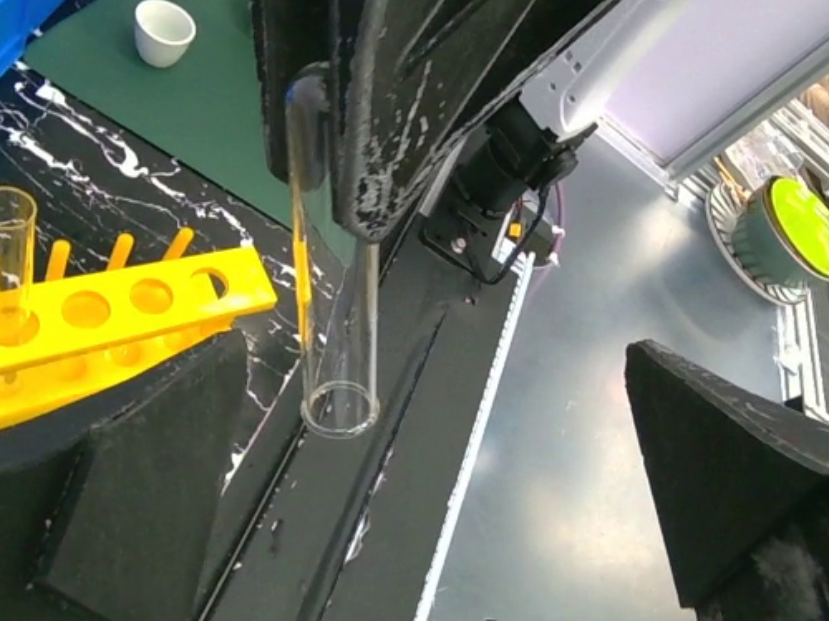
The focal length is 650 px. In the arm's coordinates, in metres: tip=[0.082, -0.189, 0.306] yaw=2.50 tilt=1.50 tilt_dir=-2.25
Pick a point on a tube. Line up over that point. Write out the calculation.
Tube: pixel (335, 265)
Where the gripper would land: (371, 404)
Offset right in the picture: about -0.028 m
Offset up in the picture: about 0.012 m
Picture right, in the arm's axes = (cos(yaw), sin(yaw)) = (cos(2.50), sin(2.50)) = (-0.801, 0.598)
Picture up, in the arm's axes = (-sin(yaw), cos(yaw)) = (-0.598, -0.801)
Move = offset right * picture right + offset up * picture up = -0.028 * (-0.801, 0.598) + 0.012 * (-0.598, -0.801) = (0.015, -0.026) m
Target = tip + move = (0.082, -0.189) + (0.015, -0.026) = (0.097, -0.215) m
Distance to move = sqrt(0.015^2 + (-0.026)^2) = 0.030 m
Lined up before moving (within 0.02 m)? 0.030 >= 0.02, so no
